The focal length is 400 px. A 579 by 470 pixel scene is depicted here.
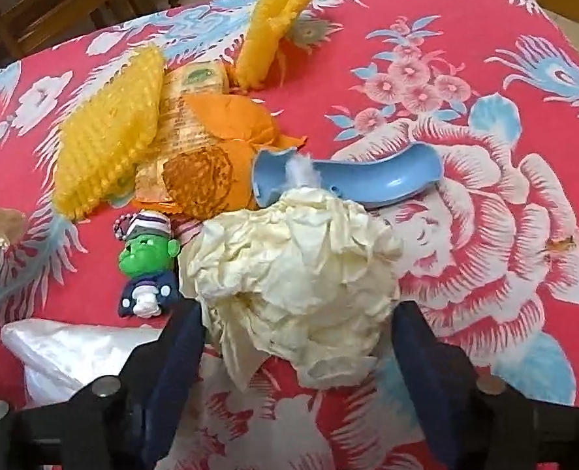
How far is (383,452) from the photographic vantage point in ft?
0.376

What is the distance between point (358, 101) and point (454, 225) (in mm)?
85

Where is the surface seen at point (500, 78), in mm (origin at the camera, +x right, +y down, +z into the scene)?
(118, -85, 189)

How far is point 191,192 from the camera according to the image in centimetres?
14.1

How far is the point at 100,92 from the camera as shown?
0.209 m

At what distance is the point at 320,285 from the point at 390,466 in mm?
67

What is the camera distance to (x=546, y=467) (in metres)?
0.098

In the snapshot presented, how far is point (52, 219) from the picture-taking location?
19.6cm

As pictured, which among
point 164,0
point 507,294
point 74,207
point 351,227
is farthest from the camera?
point 164,0

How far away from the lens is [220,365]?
0.140 m

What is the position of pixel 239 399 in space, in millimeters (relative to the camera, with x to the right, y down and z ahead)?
(-18, 58, 133)

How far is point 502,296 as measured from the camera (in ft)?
0.434

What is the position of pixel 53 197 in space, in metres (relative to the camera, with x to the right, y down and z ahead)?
(-0.123, -0.017, 0.183)

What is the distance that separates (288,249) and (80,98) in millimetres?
236

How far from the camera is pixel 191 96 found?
170mm

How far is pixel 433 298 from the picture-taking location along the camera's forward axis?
0.138 meters

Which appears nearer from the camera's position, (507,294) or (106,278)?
(507,294)

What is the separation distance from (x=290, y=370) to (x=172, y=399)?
0.057 metres

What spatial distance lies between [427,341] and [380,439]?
0.152 feet

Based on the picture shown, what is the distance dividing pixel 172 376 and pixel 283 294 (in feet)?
0.121

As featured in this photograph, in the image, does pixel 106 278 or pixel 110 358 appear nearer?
pixel 110 358

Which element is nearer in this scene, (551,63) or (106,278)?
(106,278)

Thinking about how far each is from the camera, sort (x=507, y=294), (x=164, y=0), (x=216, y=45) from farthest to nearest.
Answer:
(x=164, y=0), (x=216, y=45), (x=507, y=294)
